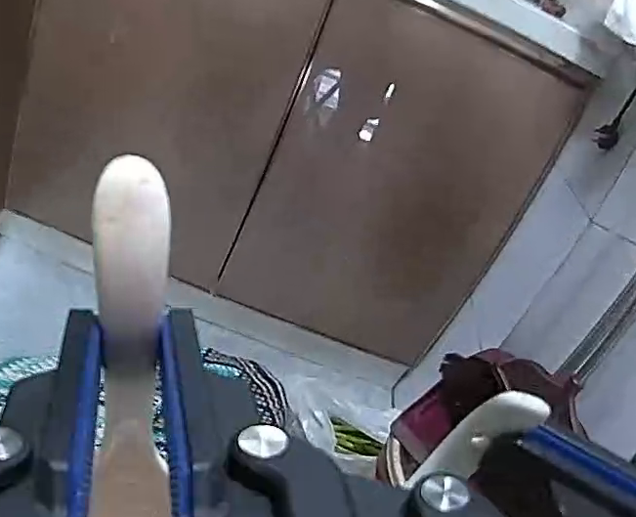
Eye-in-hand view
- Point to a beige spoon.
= column 131, row 236
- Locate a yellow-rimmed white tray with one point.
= Not in this picture
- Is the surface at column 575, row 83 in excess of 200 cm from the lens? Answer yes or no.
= No
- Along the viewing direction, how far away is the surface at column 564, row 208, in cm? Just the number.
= 90.2
